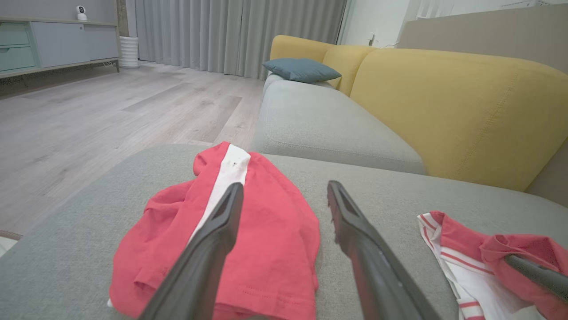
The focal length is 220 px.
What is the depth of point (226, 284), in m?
0.184
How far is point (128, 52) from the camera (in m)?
2.626
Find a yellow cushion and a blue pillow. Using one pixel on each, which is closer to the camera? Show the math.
Yellow cushion: at (474, 107), depth ≈ 59.9 cm
Blue pillow: at (304, 70), depth ≈ 162.4 cm
Compare the depths: 59.9 < 162.4
Answer: yellow cushion
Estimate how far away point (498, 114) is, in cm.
55.4
